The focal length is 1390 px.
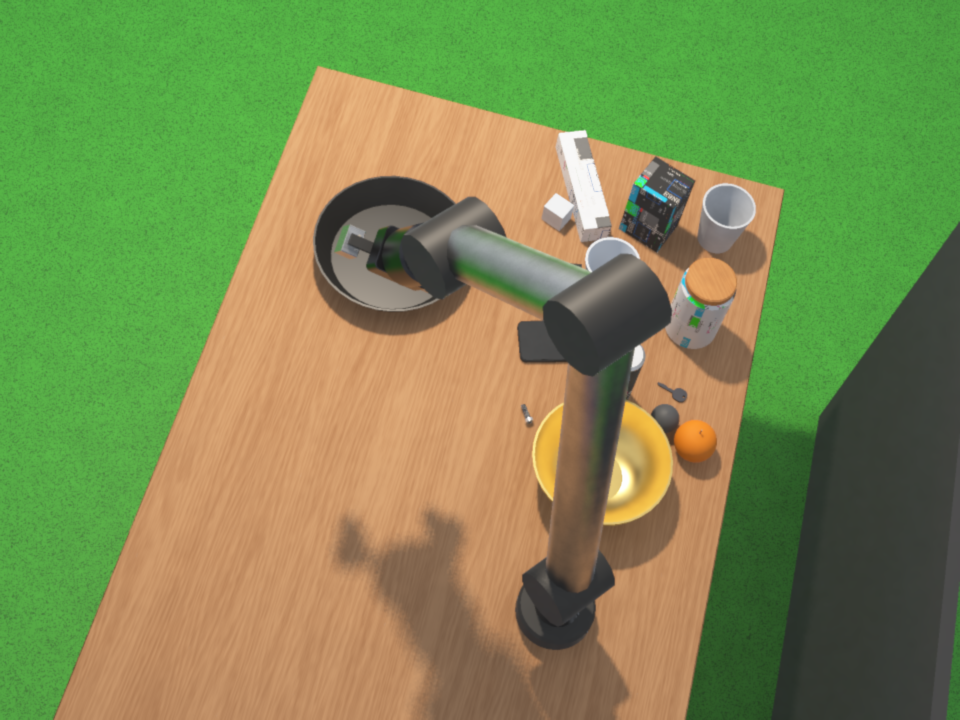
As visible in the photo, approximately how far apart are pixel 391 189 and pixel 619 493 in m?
0.592

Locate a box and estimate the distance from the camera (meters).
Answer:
[656, 204], 2.084 meters

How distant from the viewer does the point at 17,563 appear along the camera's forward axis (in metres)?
2.594

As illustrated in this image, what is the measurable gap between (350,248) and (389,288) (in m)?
0.457

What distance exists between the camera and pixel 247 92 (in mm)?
3137

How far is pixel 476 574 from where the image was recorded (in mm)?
1910

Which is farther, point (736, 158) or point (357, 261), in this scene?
point (736, 158)

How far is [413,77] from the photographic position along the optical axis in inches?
125.92

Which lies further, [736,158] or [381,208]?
[736,158]

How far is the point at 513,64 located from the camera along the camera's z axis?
324.2 centimetres

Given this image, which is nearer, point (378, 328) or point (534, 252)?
point (534, 252)

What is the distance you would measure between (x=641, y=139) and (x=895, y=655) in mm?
1542

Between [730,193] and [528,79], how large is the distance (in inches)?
46.34

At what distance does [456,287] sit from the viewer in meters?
1.502

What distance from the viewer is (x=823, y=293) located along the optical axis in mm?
3027

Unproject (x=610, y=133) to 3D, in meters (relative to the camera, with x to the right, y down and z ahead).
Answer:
(0.298, -0.517, 3.175)

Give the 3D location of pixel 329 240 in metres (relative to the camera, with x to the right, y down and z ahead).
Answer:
(-0.230, -0.182, 2.121)

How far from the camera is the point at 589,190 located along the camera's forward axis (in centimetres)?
217.4
